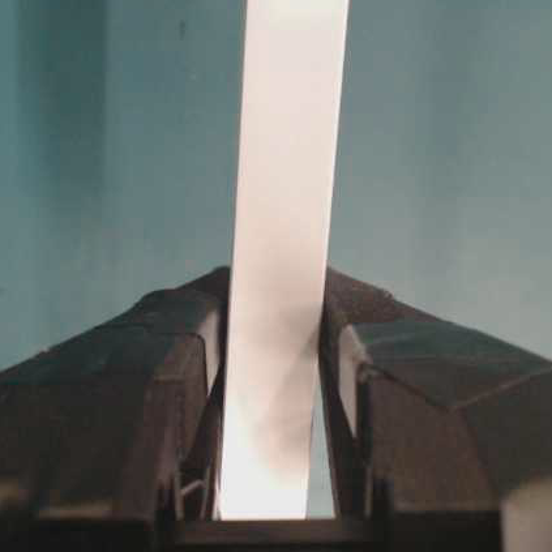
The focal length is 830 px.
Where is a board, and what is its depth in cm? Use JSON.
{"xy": [282, 252], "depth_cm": 13.1}
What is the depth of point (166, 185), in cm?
33.7
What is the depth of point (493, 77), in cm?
33.0
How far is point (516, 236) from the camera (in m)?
0.346
